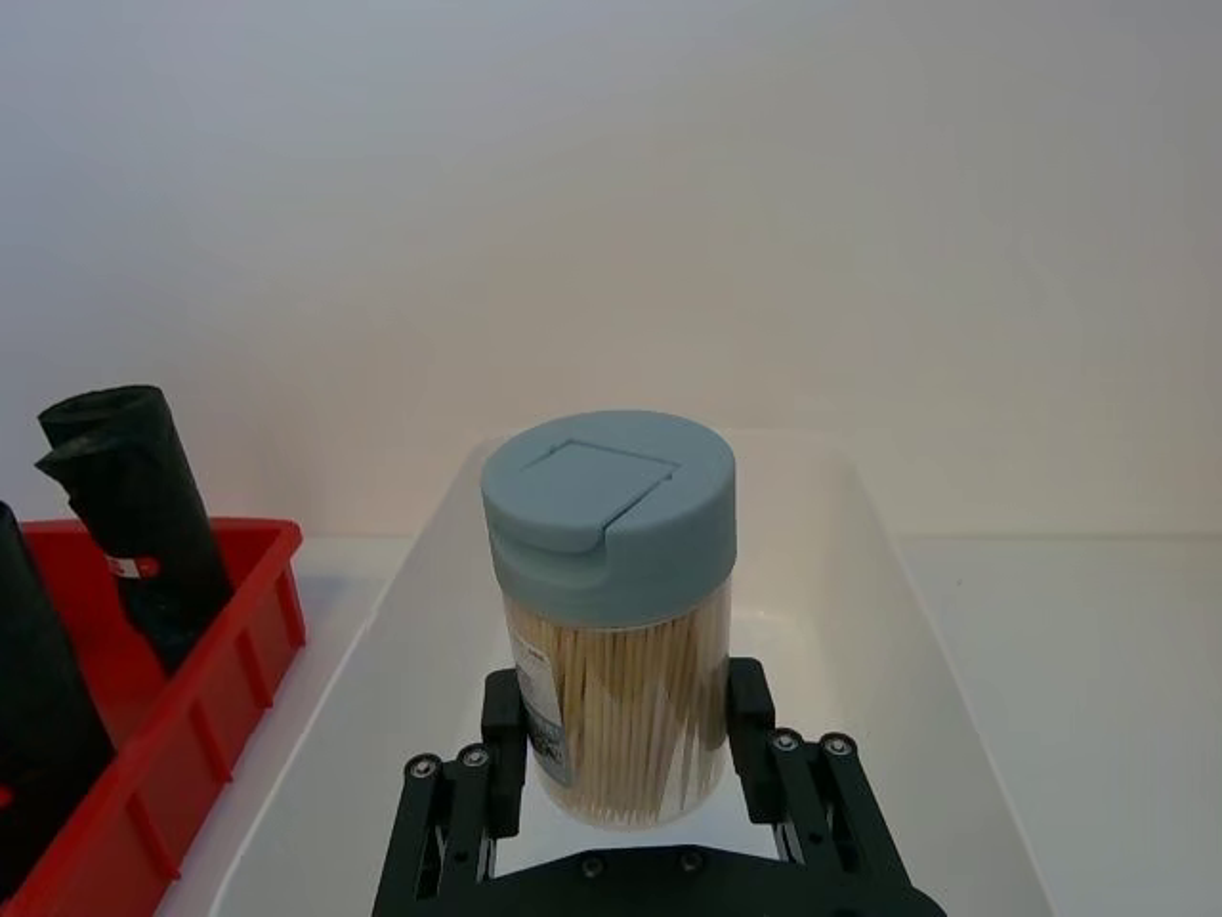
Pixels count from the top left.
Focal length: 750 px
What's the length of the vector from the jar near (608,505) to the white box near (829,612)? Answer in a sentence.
That's roughly 0.280 m.
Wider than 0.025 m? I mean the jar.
yep
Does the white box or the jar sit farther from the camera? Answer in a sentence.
The white box is further away.
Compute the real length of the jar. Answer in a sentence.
My estimate is 0.079 m.
